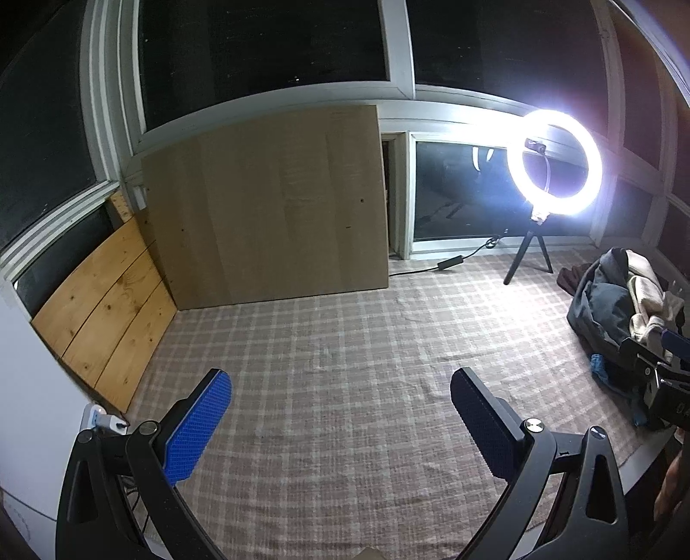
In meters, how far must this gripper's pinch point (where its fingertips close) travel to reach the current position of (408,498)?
0.282

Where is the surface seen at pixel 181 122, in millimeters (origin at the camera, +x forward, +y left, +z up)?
(432, 367, 383)

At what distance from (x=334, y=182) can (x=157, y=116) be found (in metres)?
0.487

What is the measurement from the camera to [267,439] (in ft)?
1.129

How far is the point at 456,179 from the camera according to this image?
620 millimetres

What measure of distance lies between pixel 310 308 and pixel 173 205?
39.9cm

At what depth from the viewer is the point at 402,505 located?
0.830 ft

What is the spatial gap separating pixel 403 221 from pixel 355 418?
0.470 meters

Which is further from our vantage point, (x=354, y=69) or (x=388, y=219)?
(x=388, y=219)

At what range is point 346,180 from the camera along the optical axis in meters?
0.499

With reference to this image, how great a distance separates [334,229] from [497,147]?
0.481 m

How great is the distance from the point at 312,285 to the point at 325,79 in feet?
1.530

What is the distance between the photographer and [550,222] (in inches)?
27.82

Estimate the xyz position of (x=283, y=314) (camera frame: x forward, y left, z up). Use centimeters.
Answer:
(56.6, 12.8, -5.1)

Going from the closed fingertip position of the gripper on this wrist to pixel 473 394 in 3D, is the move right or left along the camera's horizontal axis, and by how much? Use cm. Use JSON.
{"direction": "right", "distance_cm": 4.9}

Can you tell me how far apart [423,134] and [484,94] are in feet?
0.727

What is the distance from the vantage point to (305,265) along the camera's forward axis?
1.885ft

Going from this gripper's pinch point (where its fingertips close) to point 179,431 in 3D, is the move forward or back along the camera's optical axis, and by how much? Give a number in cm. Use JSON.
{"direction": "back", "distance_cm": 6.7}

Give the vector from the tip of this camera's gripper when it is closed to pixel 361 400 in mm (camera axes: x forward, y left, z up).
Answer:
(261, -31, -137)

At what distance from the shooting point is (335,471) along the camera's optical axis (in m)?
0.302

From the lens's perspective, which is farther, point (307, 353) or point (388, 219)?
point (388, 219)

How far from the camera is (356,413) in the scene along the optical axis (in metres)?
0.374

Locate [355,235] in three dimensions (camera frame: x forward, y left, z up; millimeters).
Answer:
(551, -27, 116)

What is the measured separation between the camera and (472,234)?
0.725 m

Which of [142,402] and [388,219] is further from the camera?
[388,219]
